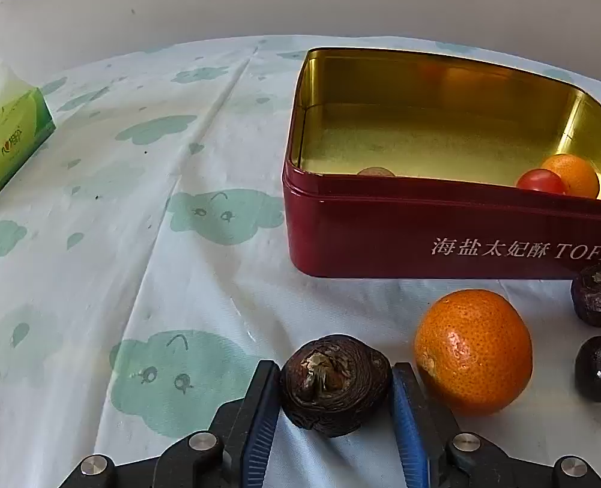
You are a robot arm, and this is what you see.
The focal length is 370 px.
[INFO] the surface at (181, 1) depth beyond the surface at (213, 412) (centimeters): 40.2
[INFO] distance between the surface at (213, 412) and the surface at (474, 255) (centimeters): 12.1
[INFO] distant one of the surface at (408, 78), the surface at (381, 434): surface at (408, 78)
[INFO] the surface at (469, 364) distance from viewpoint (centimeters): 9.1
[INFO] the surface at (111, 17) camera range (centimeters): 53.4
